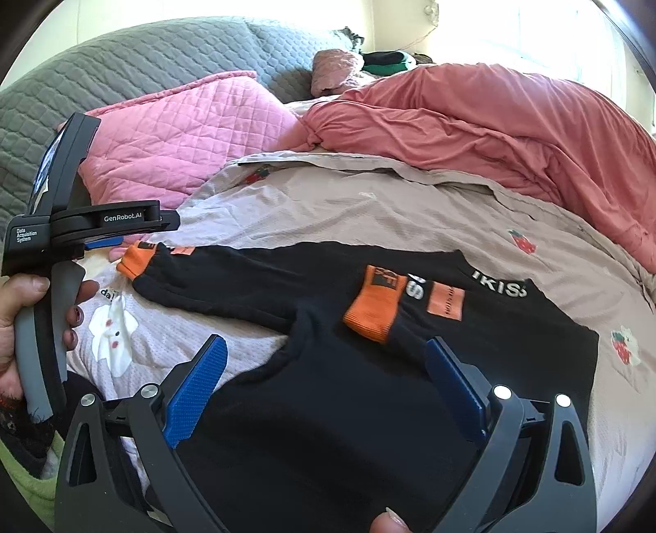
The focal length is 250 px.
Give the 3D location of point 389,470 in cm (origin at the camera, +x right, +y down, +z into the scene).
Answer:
(4.8, 15.2, 14.2)

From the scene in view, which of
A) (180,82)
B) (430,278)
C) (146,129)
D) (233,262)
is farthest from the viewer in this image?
(180,82)

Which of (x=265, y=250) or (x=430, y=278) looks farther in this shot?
(x=265, y=250)

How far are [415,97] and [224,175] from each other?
529 mm

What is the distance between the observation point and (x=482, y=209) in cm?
42.3

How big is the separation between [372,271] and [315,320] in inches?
3.60

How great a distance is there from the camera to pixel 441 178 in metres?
0.48

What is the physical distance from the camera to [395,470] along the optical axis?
141 millimetres

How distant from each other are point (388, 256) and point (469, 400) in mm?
275

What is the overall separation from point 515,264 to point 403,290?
0.22m

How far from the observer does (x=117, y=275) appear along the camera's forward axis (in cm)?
32.5

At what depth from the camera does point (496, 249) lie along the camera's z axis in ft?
1.11

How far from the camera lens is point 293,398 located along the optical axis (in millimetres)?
188

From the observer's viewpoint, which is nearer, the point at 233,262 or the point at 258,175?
the point at 233,262

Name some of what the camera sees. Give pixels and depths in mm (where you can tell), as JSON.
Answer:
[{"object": "window", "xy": [553, 33]}, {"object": "crumpled coral blanket", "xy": [512, 123], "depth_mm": 397}, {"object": "grey quilted headboard", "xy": [144, 61]}, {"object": "pink quilted pillow", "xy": [184, 135], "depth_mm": 495}, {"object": "bed", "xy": [369, 213], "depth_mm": 420}]

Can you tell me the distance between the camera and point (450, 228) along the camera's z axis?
0.38 m

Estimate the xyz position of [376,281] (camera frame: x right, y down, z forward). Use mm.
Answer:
(59, 13, 285)

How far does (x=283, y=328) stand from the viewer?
26.0cm
